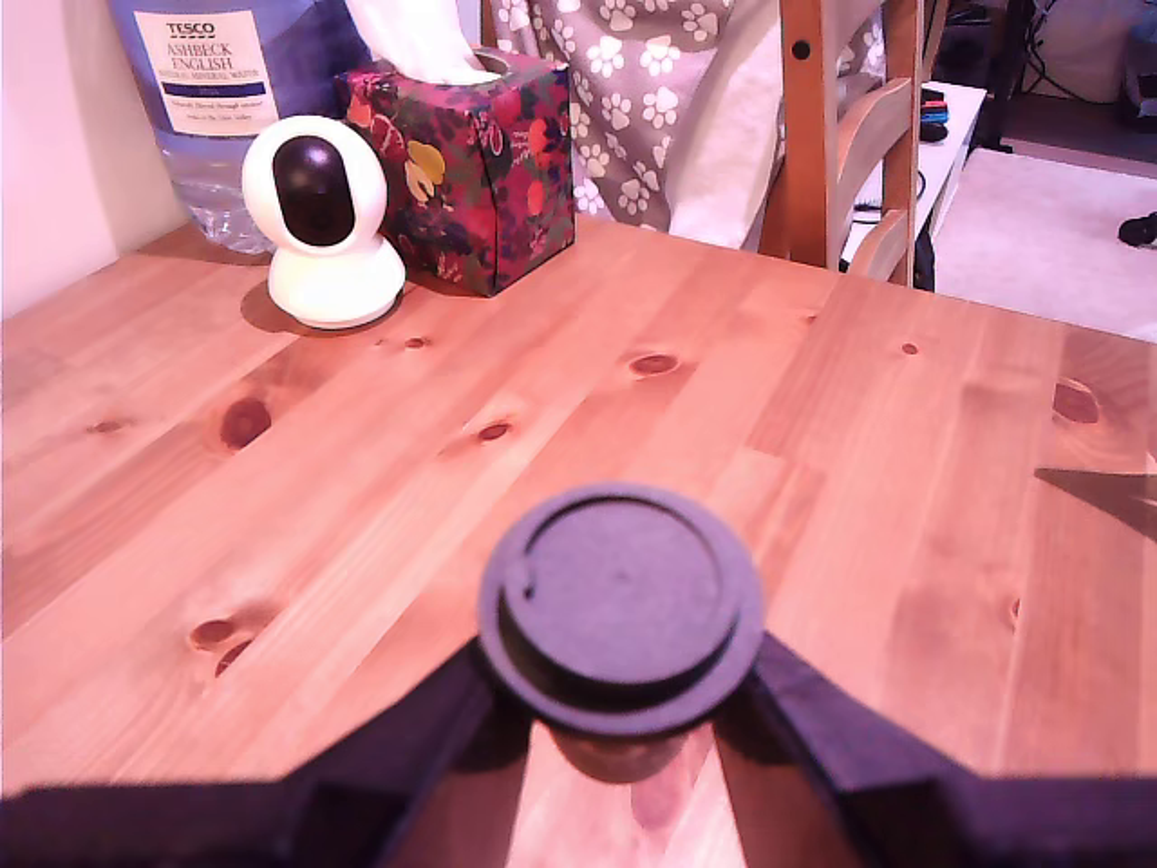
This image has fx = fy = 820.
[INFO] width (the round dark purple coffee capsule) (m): 0.033
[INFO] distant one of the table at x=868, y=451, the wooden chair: wooden chair
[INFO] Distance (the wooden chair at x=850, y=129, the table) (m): 0.349
